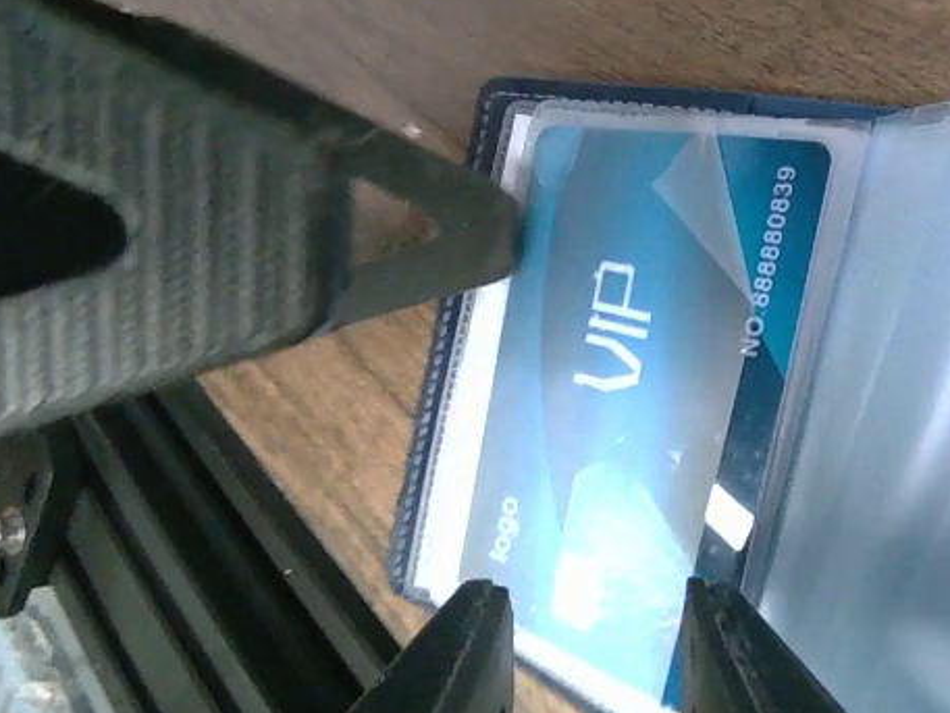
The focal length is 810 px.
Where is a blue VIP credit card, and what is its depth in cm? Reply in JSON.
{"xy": [610, 408], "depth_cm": 13.3}
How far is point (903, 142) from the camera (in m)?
0.108
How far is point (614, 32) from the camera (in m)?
0.143
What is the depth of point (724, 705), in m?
0.071
